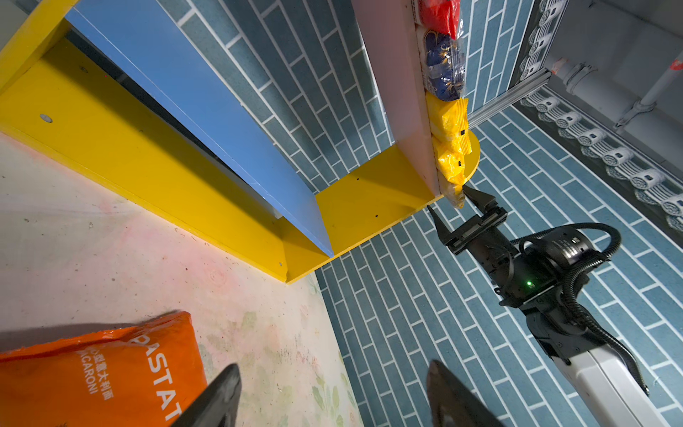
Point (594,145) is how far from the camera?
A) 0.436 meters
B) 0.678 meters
B
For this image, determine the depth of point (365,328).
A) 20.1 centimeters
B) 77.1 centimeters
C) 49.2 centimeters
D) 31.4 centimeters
B
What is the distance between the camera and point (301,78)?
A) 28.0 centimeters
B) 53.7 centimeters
B
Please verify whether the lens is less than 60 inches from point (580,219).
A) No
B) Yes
B
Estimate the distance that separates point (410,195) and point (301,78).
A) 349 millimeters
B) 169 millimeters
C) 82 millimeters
A
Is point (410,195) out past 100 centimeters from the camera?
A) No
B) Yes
A
